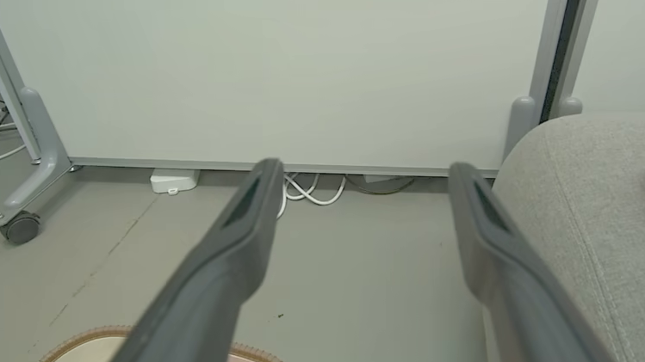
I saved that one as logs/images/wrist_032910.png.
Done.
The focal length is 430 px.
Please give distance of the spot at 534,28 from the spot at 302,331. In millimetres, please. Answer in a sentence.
The straight-line distance between the spot at 534,28 and the spot at 302,331 is 595 mm.
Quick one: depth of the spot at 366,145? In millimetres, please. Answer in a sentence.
The image puts the spot at 366,145 at a depth of 808 mm.
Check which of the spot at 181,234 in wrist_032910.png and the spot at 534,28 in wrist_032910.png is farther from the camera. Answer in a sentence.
Measured from the camera, the farther of the spot at 181,234 in wrist_032910.png and the spot at 534,28 in wrist_032910.png is the spot at 181,234 in wrist_032910.png.
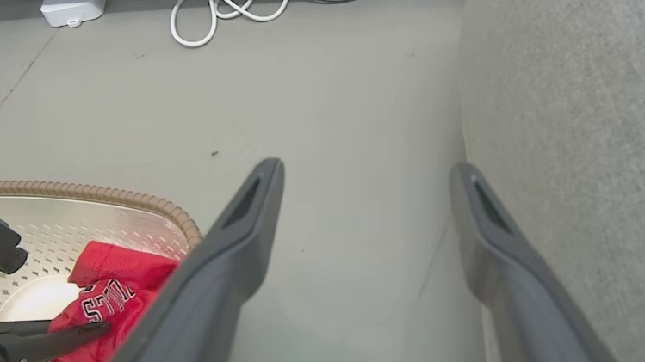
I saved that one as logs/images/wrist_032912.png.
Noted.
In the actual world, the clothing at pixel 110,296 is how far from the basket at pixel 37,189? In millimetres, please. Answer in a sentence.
Measured in 3D, the distance from the clothing at pixel 110,296 to the basket at pixel 37,189 is 102 mm.
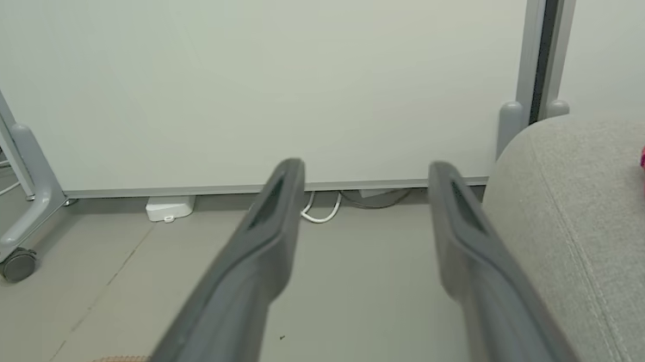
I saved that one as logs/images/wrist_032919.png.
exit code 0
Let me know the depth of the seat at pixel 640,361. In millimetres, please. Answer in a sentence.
The camera sees the seat at pixel 640,361 at a depth of 217 mm.
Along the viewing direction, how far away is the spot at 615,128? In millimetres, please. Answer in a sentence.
Along the camera's viewing axis, the spot at 615,128 is 388 mm out.
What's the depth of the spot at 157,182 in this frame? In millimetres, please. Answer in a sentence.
The z-distance from the camera to the spot at 157,182 is 913 mm.
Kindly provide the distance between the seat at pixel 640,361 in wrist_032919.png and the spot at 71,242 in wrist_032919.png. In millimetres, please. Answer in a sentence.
A straight line from the seat at pixel 640,361 in wrist_032919.png to the spot at 71,242 in wrist_032919.png would be 1003 mm long.
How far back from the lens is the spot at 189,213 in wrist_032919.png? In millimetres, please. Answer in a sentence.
The spot at 189,213 in wrist_032919.png sits 964 mm from the camera.
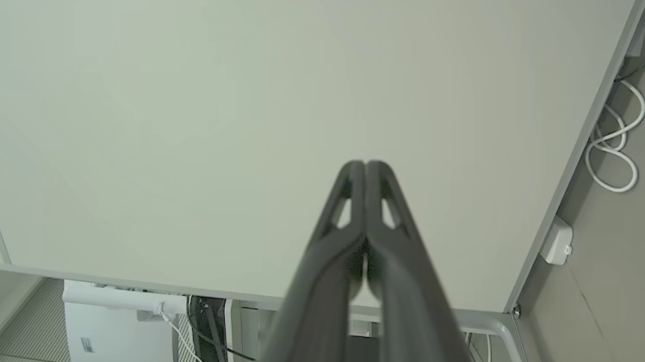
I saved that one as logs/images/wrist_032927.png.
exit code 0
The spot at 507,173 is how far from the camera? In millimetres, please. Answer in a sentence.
In camera coordinates, the spot at 507,173 has a depth of 783 mm.
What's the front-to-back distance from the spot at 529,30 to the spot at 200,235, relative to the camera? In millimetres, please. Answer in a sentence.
The additional distance from the camera to the spot at 200,235, beyond the spot at 529,30, is 297 mm.
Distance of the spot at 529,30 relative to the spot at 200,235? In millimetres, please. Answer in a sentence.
The straight-line distance between the spot at 200,235 and the spot at 529,30 is 750 mm.
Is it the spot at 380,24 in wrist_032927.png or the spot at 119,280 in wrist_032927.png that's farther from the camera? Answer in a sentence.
Given the spot at 380,24 in wrist_032927.png and the spot at 119,280 in wrist_032927.png, the farther one from the lens is the spot at 119,280 in wrist_032927.png.
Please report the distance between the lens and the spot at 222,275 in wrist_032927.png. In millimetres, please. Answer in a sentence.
The image puts the spot at 222,275 in wrist_032927.png at a depth of 991 mm.
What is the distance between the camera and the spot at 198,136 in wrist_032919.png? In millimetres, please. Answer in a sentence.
Relative to the camera, the spot at 198,136 in wrist_032919.png sits at a depth of 831 mm.
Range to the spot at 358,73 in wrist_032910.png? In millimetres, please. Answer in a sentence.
From where the picture was taken, the spot at 358,73 in wrist_032910.png is about 720 mm away.
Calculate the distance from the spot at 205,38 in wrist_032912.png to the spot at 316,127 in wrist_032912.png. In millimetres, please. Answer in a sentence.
The actual distance between the spot at 205,38 in wrist_032912.png and the spot at 316,127 in wrist_032912.png is close to 265 mm.
